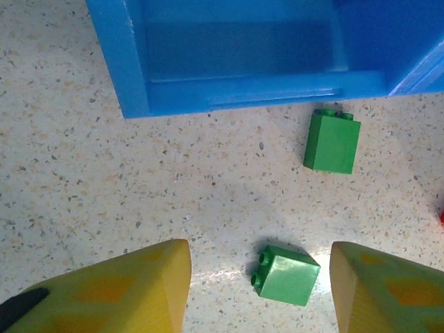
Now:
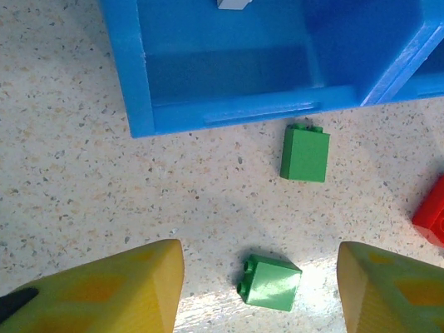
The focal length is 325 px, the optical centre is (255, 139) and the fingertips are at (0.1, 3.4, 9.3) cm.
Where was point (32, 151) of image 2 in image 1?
[39, 126]
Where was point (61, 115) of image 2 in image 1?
[70, 89]
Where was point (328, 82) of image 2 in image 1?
[353, 66]
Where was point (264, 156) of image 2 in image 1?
[288, 142]
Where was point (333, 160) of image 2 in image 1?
[361, 150]
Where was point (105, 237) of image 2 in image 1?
[115, 221]
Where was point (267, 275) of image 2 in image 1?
[283, 269]
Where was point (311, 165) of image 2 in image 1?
[337, 155]
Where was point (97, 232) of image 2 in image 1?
[108, 215]
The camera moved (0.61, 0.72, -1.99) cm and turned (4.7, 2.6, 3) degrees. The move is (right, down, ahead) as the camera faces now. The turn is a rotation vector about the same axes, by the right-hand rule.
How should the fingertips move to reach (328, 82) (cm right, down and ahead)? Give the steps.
In image 1: (353, 66)
Lens distortion: small
With the camera's turn undone = (353, 66) rotated by (-4.7, -2.6, -3) degrees = (333, 90)
Disparity in y = 90 - 82 = 8 px, too small to triangulate
Estimated depth: about 23.5 cm
Right of the camera = (x - centre x) * depth / focal length = (328 - 255) * 23.5 / 325 = 5.3 cm
Down from the camera = (y - centre y) * depth / focal length = (82 - 139) * 23.5 / 325 = -4.1 cm
From the fingertips = (right, down, depth) - fingertips = (5.3, -4.1, 23.5) - (0.1, 3.4, 9.3) = (5.2, -7.5, 14.2) cm
Between the fingers? no
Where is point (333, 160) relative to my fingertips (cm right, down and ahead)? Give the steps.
In image 1: (361, 150)
Lens distortion: small
With the camera's turn undone = (361, 150) rotated by (-4.7, -2.6, -3) degrees = (347, 171)
Disparity in x = 347 - 333 = 14 px
Pixels from centre = 347 - 255 = 92 px
Depth = (focal length * move right - pixels from centre * move ahead) / disparity = (325 * 0.61 - 92 * (-1.99)) / 14 = (198.25 - (-183.08)) / 14 = 381.33 / 14 = 27.2 cm
Right of the camera = (x - centre x) * depth / focal length = (333 - 255) * 27.2 / 325 = 6.5 cm
Down from the camera = (y - centre y) * depth / focal length = (160 - 139) * 27.2 / 325 = 1.8 cm
From the fingertips = (right, down, depth) - fingertips = (6.5, 1.8, 27.2) - (0.1, 3.4, 9.3) = (6.4, -1.6, 17.9) cm
Between the fingers? no
